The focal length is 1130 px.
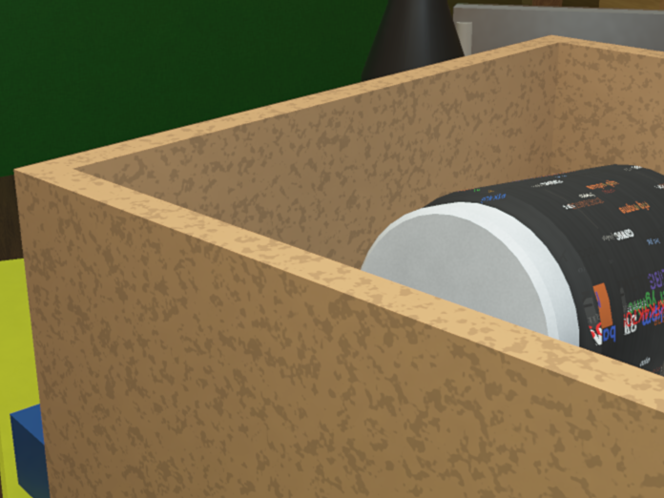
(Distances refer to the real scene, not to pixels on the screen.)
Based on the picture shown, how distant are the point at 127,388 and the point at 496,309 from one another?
0.370 feet

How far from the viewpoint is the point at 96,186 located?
1.108 ft

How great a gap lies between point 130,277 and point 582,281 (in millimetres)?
131

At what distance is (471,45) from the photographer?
1995mm

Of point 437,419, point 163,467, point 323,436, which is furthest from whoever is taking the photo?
point 163,467

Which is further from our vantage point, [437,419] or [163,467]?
[163,467]

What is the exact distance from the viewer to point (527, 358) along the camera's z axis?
0.760 feet

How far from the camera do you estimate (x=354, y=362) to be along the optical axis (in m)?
0.267

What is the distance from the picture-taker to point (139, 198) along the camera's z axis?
1.072ft

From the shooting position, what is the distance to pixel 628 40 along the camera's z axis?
1.933 m

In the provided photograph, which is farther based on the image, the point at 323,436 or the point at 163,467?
the point at 163,467

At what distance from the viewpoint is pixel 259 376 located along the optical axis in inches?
11.59

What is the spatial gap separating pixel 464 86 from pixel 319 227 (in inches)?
3.92

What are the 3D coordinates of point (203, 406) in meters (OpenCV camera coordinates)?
(-0.036, 0.044, 0.316)

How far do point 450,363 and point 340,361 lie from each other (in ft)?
0.114

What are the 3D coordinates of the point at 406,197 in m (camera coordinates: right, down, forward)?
(0.032, -0.022, 0.483)

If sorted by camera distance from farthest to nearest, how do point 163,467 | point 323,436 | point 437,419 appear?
point 163,467 → point 323,436 → point 437,419

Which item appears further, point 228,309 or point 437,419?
point 228,309

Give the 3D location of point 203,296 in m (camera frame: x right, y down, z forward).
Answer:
(-0.034, 0.013, 0.302)

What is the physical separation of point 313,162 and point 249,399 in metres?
0.153

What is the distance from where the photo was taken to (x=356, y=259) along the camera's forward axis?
0.468m

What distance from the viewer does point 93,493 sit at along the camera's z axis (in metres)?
0.375
